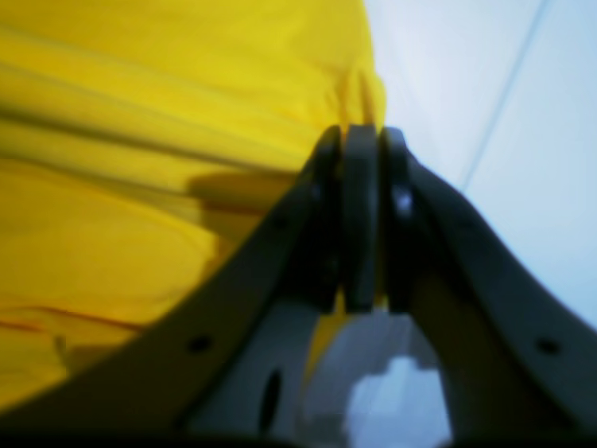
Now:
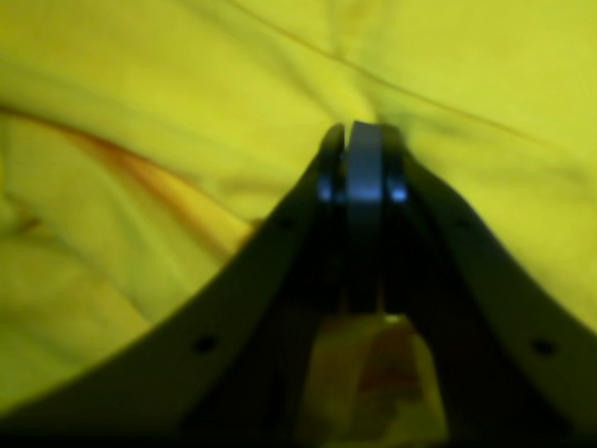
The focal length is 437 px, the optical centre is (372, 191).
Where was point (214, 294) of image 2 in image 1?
on the gripper
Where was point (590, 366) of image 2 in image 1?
on the gripper
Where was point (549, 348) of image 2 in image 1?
on the gripper
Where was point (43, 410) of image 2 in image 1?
on the gripper
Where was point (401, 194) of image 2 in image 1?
on the gripper
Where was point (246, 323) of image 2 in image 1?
on the gripper
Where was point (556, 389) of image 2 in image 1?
on the gripper
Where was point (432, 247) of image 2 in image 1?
on the gripper
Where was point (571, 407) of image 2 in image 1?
on the gripper
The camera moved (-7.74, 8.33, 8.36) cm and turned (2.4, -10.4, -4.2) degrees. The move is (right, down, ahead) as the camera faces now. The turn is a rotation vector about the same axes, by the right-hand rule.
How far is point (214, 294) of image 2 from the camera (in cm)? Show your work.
Same point in image 1: it moves with the camera, so can't triangulate
Depth by eye ~ 6.6 cm
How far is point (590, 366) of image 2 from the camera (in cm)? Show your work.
Same point in image 1: it moves with the camera, so can't triangulate
Depth by eye ~ 5.4 cm
